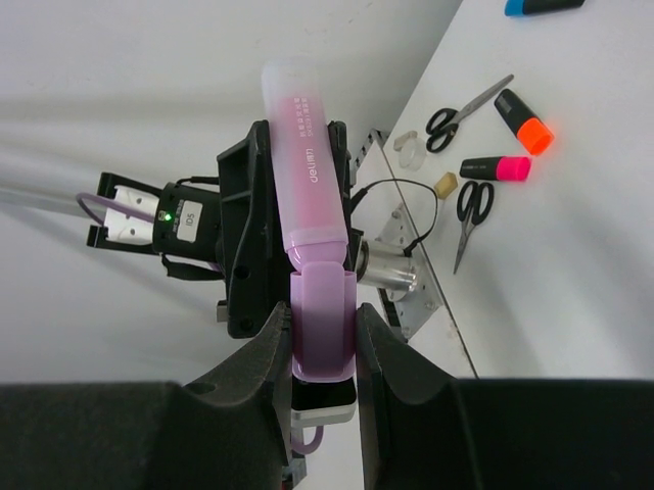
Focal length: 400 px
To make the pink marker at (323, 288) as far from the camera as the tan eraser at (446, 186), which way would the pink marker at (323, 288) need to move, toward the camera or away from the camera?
away from the camera
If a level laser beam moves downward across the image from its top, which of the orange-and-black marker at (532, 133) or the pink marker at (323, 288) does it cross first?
the orange-and-black marker
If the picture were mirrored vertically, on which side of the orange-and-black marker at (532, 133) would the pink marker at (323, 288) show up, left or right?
left
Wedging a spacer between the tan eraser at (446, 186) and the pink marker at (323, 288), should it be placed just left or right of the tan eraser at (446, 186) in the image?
left
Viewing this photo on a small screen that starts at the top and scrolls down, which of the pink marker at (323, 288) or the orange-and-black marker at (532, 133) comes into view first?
the orange-and-black marker
